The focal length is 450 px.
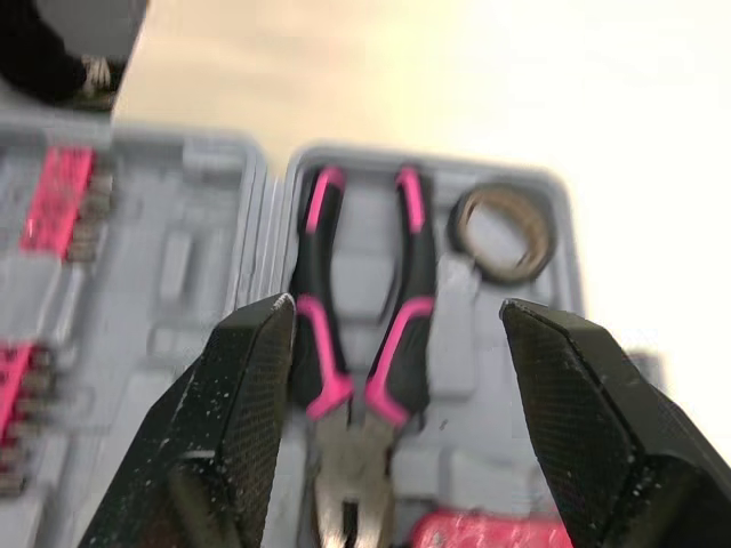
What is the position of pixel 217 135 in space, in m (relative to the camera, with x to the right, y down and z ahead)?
(-0.059, -0.058, 0.175)

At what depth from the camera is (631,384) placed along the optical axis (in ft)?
0.207

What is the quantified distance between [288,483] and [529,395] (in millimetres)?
95

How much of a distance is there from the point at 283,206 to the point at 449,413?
100 millimetres

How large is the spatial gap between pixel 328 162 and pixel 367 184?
0.019 metres

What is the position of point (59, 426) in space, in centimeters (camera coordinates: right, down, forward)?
(-10.1, 4.8, 14.6)

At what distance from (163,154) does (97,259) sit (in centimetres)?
4.9

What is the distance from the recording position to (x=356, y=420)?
0.510ft

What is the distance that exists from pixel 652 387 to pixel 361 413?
0.107 metres

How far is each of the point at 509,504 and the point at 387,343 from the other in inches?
2.69

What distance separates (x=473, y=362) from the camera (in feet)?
0.545

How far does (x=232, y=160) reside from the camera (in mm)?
175

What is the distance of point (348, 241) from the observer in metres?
0.182

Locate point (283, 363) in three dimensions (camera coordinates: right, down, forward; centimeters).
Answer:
(-1.7, 1.7, 9.1)

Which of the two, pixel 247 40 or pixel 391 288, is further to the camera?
pixel 247 40

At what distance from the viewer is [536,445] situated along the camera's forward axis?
85mm

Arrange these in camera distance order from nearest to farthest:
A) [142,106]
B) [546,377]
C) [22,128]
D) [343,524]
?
[546,377]
[343,524]
[22,128]
[142,106]

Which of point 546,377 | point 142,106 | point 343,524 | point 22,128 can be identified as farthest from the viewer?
point 142,106

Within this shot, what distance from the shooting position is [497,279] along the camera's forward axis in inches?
6.97

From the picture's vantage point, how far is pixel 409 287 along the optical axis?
167mm

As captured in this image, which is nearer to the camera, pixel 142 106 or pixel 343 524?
pixel 343 524

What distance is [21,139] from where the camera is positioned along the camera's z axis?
173 mm

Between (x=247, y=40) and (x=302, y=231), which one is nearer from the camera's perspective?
(x=302, y=231)
